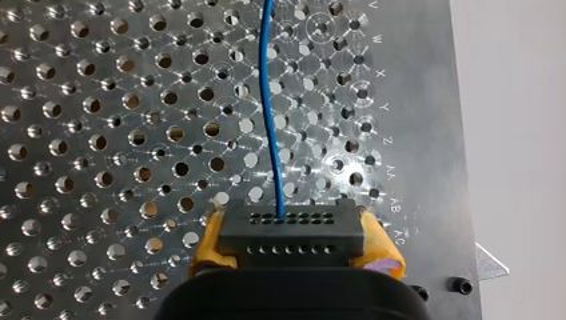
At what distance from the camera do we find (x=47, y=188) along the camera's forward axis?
0.213 meters

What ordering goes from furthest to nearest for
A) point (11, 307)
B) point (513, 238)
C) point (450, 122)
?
point (513, 238), point (450, 122), point (11, 307)

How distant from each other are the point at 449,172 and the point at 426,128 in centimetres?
3.1

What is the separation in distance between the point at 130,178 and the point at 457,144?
19.4cm

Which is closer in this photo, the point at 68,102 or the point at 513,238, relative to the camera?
the point at 68,102

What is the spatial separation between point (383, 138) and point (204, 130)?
10.6 cm

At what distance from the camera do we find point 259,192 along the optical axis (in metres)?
0.231

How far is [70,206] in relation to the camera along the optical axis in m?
0.215

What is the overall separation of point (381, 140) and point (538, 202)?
0.426ft

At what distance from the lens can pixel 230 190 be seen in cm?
22.8

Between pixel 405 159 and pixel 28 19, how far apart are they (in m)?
0.221

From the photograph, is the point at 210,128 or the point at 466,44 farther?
the point at 466,44

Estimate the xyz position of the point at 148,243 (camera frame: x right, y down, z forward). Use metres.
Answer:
(-0.075, 0.040, 0.222)

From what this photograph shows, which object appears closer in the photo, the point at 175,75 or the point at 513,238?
the point at 175,75

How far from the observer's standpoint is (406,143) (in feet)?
0.802

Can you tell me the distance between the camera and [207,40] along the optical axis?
0.223 m

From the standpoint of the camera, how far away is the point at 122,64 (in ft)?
0.715

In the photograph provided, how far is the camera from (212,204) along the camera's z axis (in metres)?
0.227

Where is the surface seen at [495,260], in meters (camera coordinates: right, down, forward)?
(0.144, 0.061, 0.275)

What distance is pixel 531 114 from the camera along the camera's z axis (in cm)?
27.3

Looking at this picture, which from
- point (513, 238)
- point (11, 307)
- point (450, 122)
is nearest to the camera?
point (11, 307)

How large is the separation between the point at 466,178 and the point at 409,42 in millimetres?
91

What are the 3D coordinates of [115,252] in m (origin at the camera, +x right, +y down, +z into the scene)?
(-0.092, 0.044, 0.220)
